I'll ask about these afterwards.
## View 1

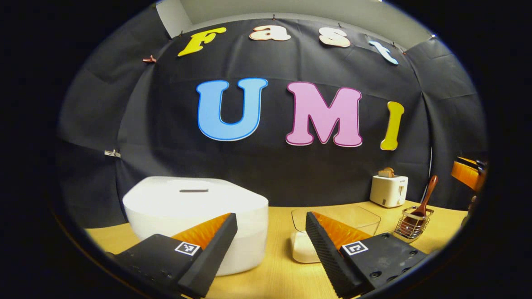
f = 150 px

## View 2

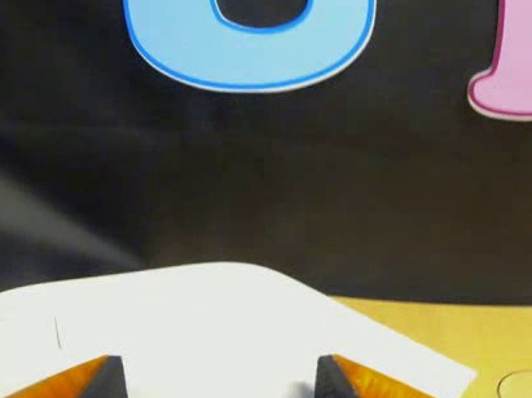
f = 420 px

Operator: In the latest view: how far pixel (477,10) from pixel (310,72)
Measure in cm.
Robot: Roughly 21.3 cm.
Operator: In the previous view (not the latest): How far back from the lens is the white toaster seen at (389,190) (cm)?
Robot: Roughly 46.9 cm.
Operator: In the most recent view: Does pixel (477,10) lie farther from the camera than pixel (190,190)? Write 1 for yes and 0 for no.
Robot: 0
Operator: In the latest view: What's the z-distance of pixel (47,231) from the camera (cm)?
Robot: Roughly 61.3 cm.
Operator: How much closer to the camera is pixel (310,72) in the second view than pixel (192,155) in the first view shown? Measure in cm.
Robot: 19.3 cm.
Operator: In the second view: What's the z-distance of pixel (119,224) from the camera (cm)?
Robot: Roughly 58.7 cm.
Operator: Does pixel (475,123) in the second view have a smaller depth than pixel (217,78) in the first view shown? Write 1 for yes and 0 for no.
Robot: 1
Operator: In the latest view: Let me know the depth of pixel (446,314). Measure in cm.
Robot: Roughly 57.2 cm.
